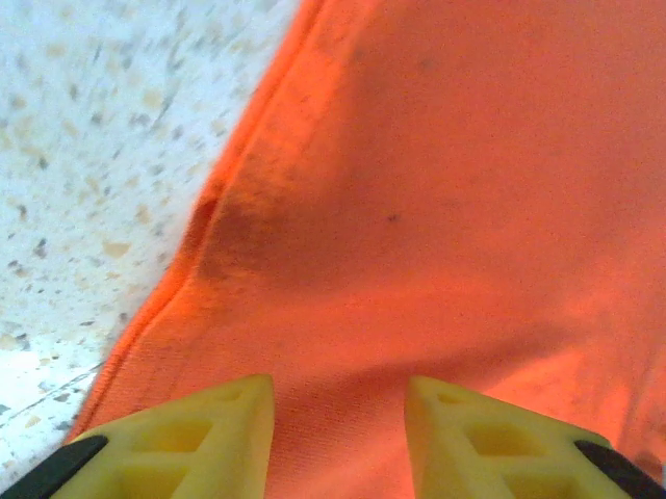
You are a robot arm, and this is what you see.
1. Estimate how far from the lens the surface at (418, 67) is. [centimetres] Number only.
12.4
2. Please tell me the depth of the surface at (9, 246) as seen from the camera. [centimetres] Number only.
8.3
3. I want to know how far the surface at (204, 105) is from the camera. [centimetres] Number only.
9.5
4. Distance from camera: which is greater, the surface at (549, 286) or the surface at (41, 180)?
surface at (549, 286)
